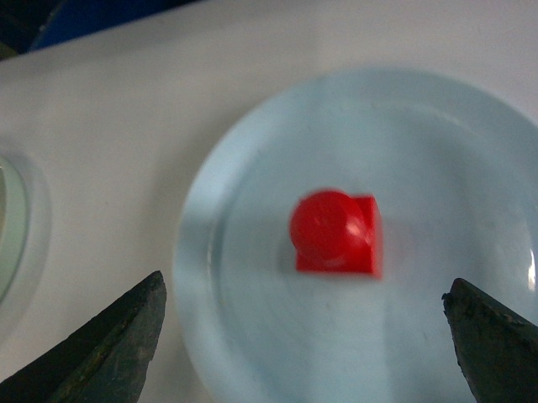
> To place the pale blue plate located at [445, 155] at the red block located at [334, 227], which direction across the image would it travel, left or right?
left
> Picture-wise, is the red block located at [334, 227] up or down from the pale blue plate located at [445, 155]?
down
